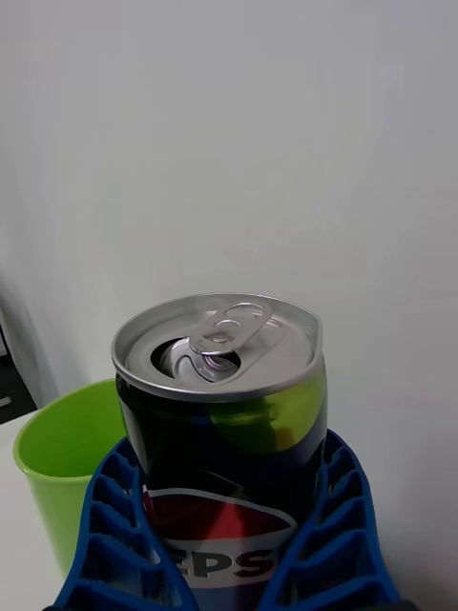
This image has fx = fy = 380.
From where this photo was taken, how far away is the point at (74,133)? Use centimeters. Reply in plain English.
Looks like 52.1cm.

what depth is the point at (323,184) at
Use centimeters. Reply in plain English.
The depth is 21.9cm.

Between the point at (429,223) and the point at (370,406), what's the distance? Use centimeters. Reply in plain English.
Best guess: 11.7cm.

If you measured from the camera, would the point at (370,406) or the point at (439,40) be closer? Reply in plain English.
Closer: the point at (439,40)

